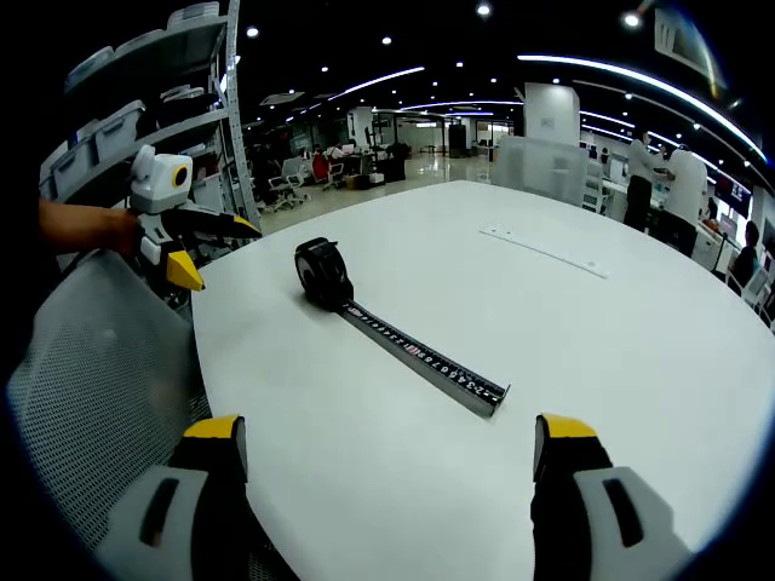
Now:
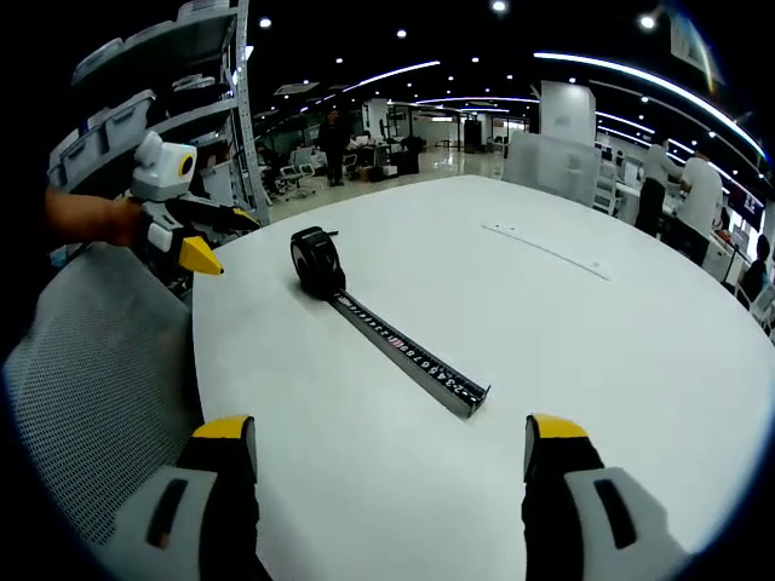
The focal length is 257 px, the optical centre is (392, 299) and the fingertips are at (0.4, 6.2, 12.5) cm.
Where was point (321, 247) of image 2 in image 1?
[329, 258]
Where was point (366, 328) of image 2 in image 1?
[380, 337]
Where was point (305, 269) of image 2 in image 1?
[312, 280]
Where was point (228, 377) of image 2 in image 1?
[230, 385]
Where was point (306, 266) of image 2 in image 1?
[314, 278]
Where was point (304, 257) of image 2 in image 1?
[311, 268]
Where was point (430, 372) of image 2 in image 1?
[450, 376]
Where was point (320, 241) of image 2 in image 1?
[327, 252]
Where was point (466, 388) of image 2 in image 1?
[487, 389]
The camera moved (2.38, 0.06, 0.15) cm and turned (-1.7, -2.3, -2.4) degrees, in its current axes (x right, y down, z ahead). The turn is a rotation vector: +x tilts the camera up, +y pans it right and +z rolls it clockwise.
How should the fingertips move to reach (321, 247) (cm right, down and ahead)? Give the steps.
In image 1: (329, 258)
Lens distortion: small
With the camera's turn undone = (329, 258) rotated by (1.7, 2.3, 2.4) degrees = (341, 248)
Shift in x = 341 - 321 = 20 px
Pixels from centre = 341 - 392 = -51 px
Depth = (focal length × move right - pixels from centre × move ahead) / shift = (257 × 2.38 - (-51) × 0.15) / 20 = (611.66 - (-7.65)) / 20 = 619.31 / 20 = 31.0 cm
Right of the camera ≈ -9.0 cm
Down from the camera ≈ -6.5 cm
From the fingertips = (right, down, depth) - fingertips = (-9.0, -6.5, 31.0) - (0.4, 6.2, 12.5) = (-9.4, -12.7, 18.5) cm
Would closing now pinch that exact spot? no
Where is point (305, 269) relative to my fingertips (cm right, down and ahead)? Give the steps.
In image 1: (312, 280)
Lens distortion: small
With the camera's turn undone = (312, 280) rotated by (1.7, 2.3, 2.4) degrees = (324, 269)
Shift in x = 324 - 305 = 19 px
Pixels from centre = 324 - 392 = -68 px
Depth = (focal length × move right - pixels from centre × move ahead) / shift = (257 × 2.38 - (-68) × 0.15) / 19 = (611.66 - (-10.2)) / 19 = 621.86 / 19 = 32.7 cm
Right of the camera ≈ -11.6 cm
Down from the camera ≈ -4.0 cm
From the fingertips = (right, down, depth) - fingertips = (-11.6, -4.0, 32.7) - (0.4, 6.2, 12.5) = (-12.0, -10.2, 20.2) cm
Would closing now pinch that exact spot? no
